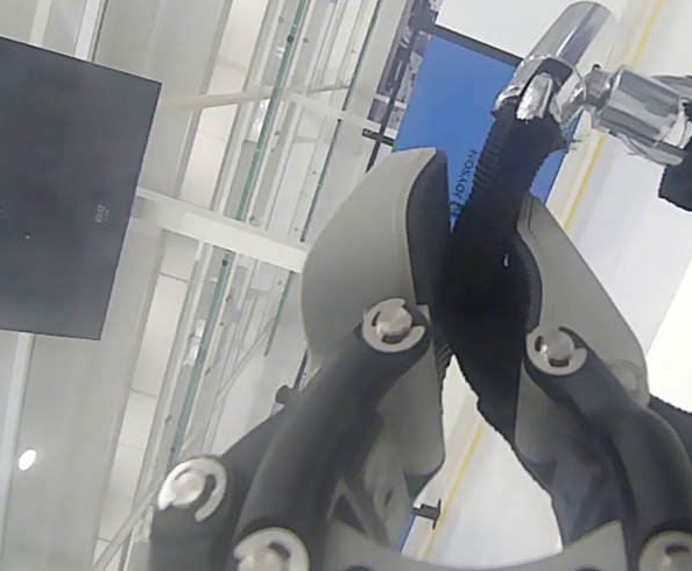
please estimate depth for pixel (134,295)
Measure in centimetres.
496.6
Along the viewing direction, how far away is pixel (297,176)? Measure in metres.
5.192
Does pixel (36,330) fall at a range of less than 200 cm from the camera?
nope
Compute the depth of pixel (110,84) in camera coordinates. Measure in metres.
3.123
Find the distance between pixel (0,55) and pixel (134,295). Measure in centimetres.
237.1
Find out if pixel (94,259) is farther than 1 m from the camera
yep
